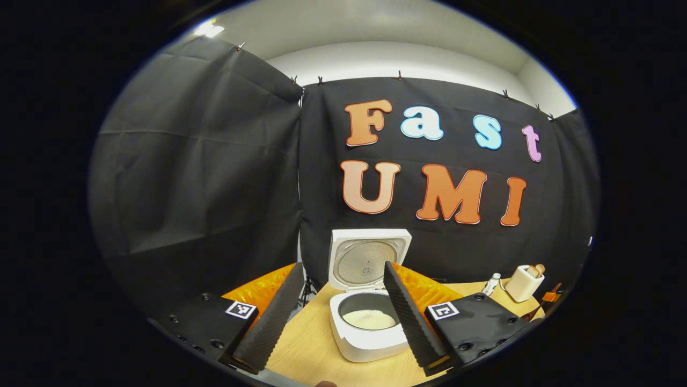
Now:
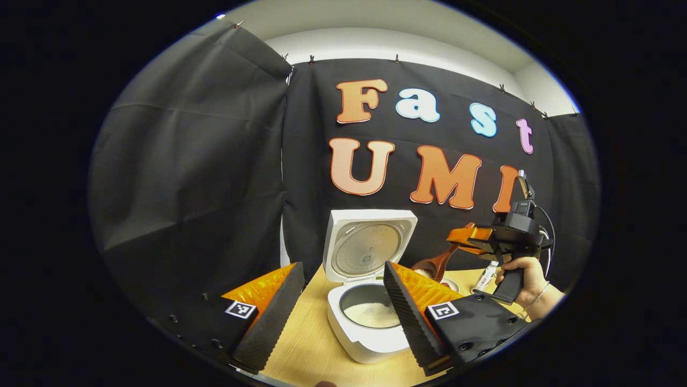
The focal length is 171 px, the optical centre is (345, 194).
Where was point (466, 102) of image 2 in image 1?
[469, 115]
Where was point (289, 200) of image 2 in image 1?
[306, 217]
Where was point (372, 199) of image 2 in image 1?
[381, 217]
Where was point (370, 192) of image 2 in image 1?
[378, 211]
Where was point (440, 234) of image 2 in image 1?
[446, 249]
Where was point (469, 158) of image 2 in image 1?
[474, 174]
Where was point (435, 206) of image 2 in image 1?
[440, 222]
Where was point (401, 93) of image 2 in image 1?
[405, 113]
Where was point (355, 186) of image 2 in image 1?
[365, 205]
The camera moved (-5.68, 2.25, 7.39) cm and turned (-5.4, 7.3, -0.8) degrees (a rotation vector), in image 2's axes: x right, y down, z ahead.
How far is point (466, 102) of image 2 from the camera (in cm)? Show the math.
Same point in image 1: (469, 115)
Lens distortion: too large to triangulate
Depth by eye ≈ 63.5 cm
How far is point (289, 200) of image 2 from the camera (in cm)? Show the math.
Same point in image 1: (306, 217)
Lens distortion: small
Without the rotation = (306, 217) rotated by (5.4, -7.3, 0.8) degrees = (282, 201)
Disparity in x = 282 - 289 = -7 px, too small to triangulate
Depth by eye ≈ 91.3 cm
